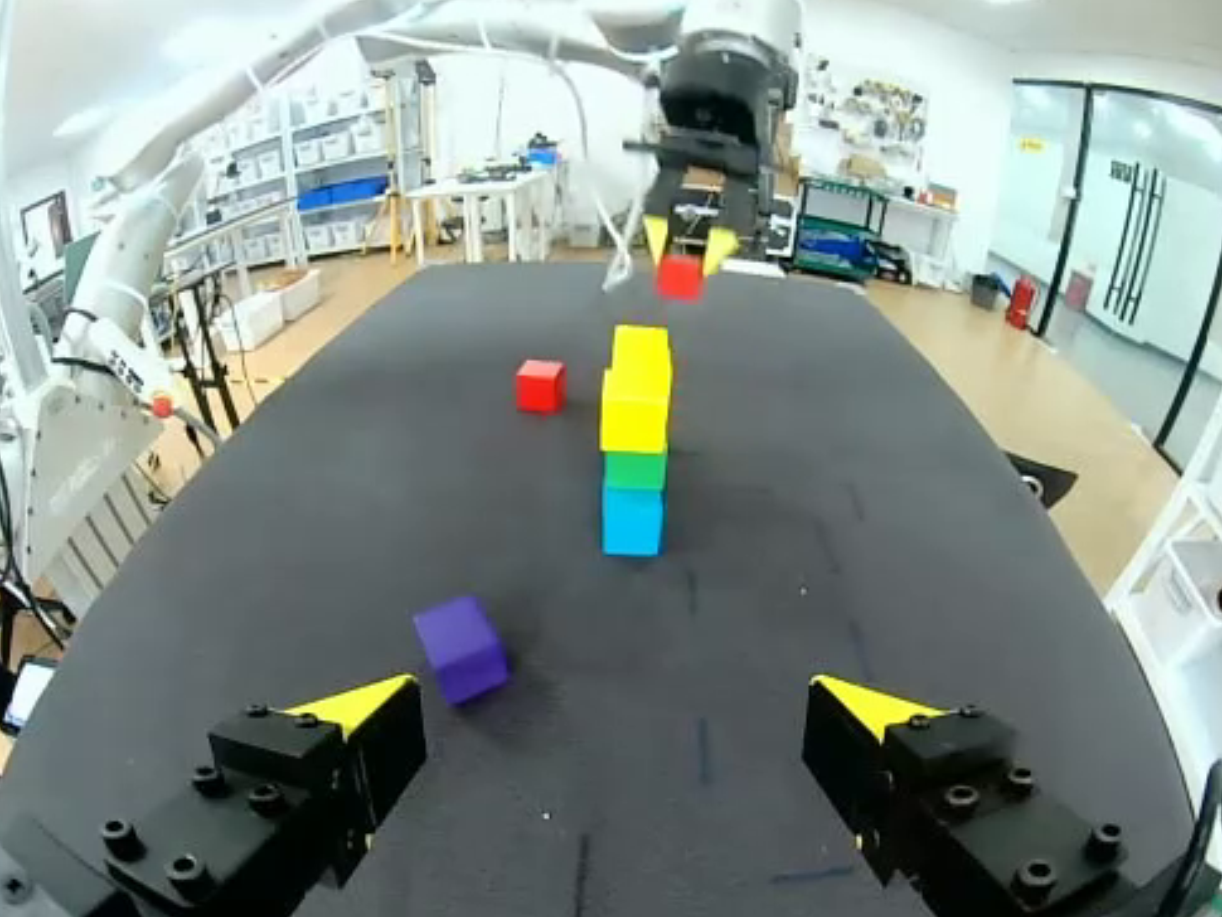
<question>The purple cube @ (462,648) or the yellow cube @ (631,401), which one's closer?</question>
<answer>The purple cube is nearer.</answer>
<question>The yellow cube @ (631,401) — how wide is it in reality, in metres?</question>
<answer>Around 0.029m, I'd say.</answer>
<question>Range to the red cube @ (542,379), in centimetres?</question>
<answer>Around 38.0cm.</answer>
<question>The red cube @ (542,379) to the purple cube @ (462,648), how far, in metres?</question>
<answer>Somewhere around 0.236m.</answer>
